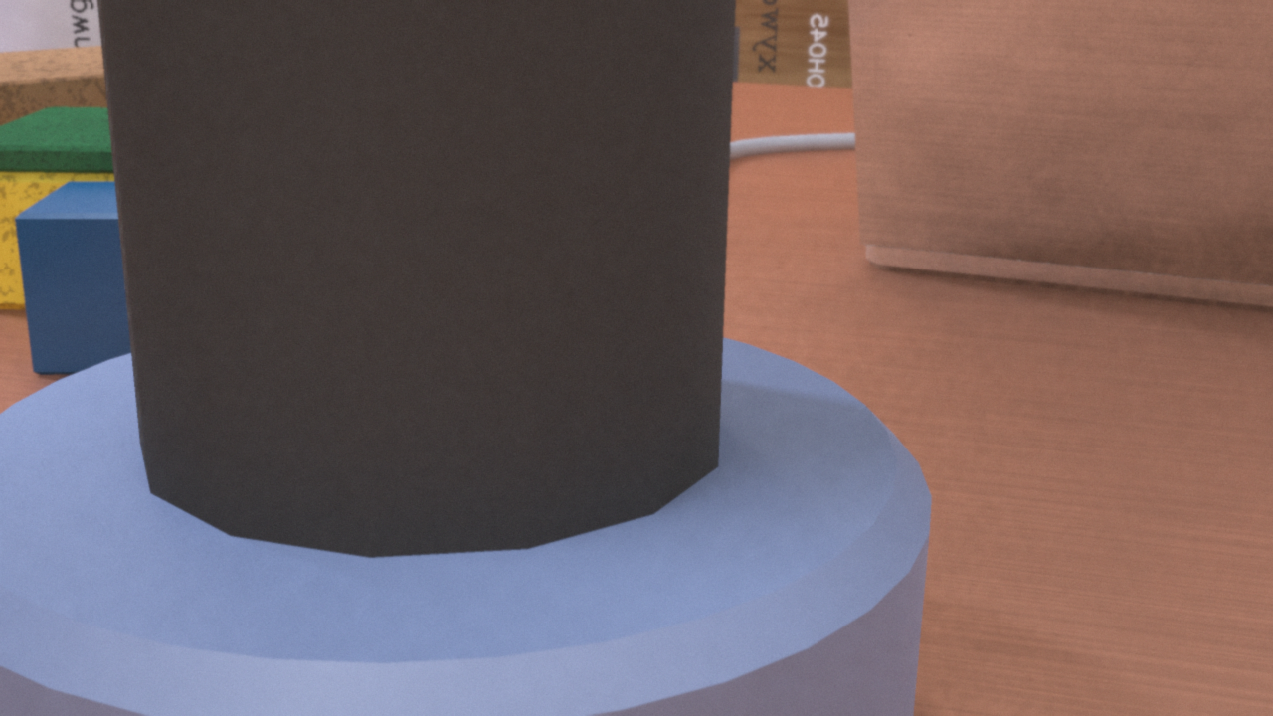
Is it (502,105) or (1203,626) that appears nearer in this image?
(502,105)

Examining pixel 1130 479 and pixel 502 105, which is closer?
pixel 502 105

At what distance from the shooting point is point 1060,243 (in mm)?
350

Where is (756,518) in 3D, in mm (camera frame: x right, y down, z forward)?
(12, 16, 141)

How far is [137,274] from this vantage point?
13.6 cm

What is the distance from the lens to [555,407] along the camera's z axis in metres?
0.131

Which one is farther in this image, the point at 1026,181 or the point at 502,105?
the point at 1026,181

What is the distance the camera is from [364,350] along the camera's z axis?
4.92 inches

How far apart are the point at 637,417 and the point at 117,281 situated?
6.90 inches

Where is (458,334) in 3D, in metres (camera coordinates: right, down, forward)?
(-0.016, -0.002, 0.126)

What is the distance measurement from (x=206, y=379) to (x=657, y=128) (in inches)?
1.86

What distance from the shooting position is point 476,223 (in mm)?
123

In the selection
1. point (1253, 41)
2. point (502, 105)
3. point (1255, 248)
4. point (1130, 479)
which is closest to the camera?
point (502, 105)

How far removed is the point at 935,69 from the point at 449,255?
0.230m

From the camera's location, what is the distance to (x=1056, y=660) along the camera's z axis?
0.185 meters

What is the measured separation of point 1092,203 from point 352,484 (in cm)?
25.3

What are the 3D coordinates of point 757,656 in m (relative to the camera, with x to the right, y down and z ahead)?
(0.010, 0.025, 0.122)

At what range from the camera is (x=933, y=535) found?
0.220 metres

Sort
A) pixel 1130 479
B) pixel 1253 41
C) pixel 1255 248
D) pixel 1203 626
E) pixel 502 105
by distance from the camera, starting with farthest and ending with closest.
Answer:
pixel 1255 248 → pixel 1253 41 → pixel 1130 479 → pixel 1203 626 → pixel 502 105

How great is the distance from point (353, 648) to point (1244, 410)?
0.702 feet

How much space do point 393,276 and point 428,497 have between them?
2.1 centimetres

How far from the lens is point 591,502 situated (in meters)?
0.136

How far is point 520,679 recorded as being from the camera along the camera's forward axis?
0.114 m
